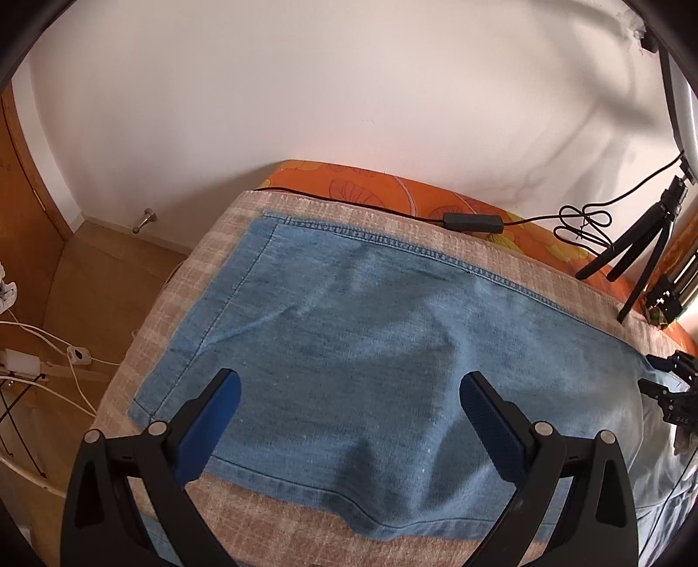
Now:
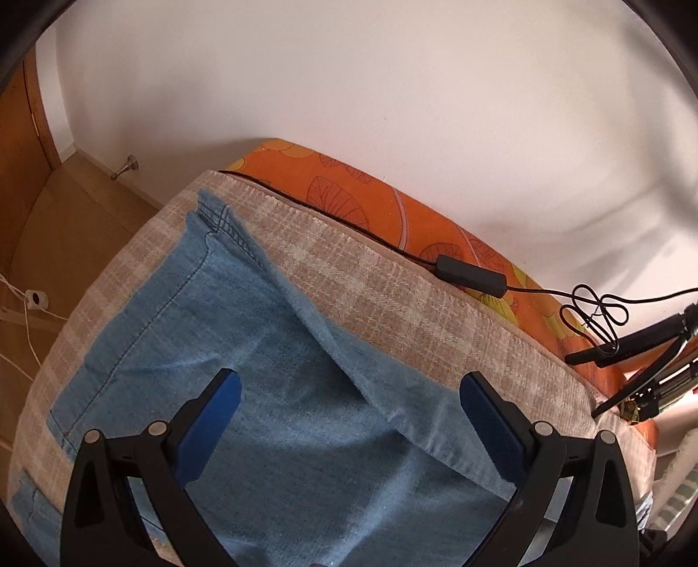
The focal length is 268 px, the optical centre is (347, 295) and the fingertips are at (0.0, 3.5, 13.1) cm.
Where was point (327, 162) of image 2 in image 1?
[337, 168]
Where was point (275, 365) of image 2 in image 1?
[339, 303]
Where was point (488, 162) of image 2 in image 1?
[461, 134]
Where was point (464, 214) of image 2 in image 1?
[456, 181]
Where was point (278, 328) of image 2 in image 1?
[335, 279]
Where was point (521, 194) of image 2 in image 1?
[494, 151]
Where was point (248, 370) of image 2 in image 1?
[320, 309]
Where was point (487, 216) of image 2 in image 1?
[475, 178]
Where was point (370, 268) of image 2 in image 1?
[393, 230]
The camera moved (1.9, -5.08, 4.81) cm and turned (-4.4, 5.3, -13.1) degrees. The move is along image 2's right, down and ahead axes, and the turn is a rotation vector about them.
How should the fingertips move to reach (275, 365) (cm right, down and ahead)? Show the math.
In image 1: (339, 303)
Lens distortion: small
With the camera's turn undone = (339, 303) rotated by (4.4, -5.3, 13.1) degrees = (315, 278)
Disparity in y = 278 - 365 = -87 px
Pixels from centre = 278 - 295 = -17 px
Depth = (focal length × move down - pixels from centre × move ahead) / disparity = (268 × (-5.08) - (-17) × 4.81) / (-87) = (-1361.44 - (-81.77)) / (-87) = -1279.67 / (-87) = 14.7 cm
Right of the camera ≈ -4.2 cm
Down from the camera ≈ 4.0 cm
From the fingertips = (right, down, depth) - fingertips = (-4.2, 4.0, 14.7) - (0.0, 3.5, 13.1) = (-4.2, 0.5, 1.6) cm
Between the fingers? maybe
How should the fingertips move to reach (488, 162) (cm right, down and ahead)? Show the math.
In image 1: (461, 134)
Lens distortion: too large to triangulate
Estimated depth ≈ 19.8 cm
Right of the camera ≈ 12.9 cm
Down from the camera ≈ -12.1 cm
From the fingertips = (right, down, depth) - fingertips = (12.9, -12.1, 19.8) - (0.0, 3.5, 13.1) = (12.9, -15.6, 6.7) cm
Between the fingers? no
